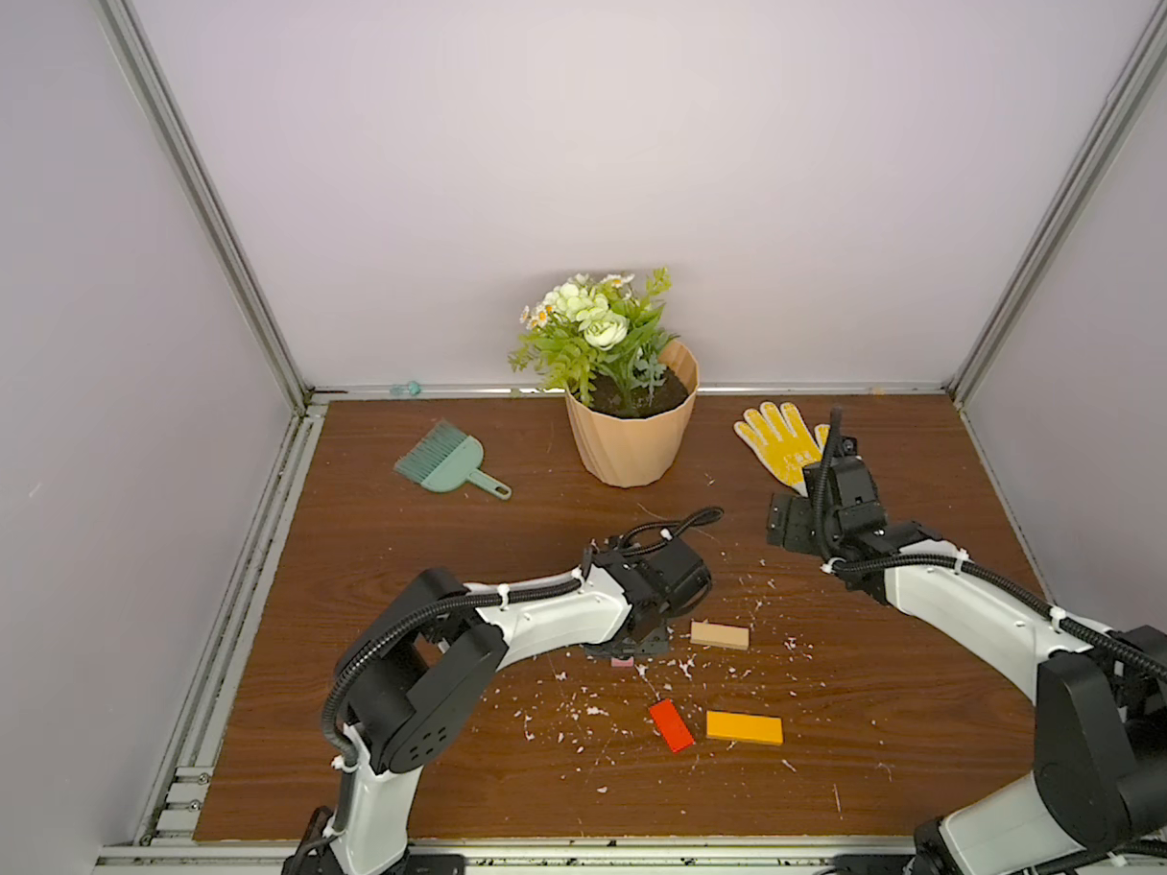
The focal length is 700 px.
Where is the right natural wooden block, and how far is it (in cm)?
(726, 635), 93.2 cm
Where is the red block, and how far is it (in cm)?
(671, 723), 86.1 cm
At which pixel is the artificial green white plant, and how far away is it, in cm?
(612, 349), 87.6 cm
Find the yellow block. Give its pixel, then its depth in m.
(739, 725), 0.857 m
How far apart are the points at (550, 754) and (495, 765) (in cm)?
6.7
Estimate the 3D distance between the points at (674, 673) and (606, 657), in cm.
12.6
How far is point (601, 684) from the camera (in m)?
0.899
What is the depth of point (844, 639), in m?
0.938
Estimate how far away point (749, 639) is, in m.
0.922
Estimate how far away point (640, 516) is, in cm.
107.0
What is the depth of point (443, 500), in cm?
109.8
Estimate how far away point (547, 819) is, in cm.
80.1
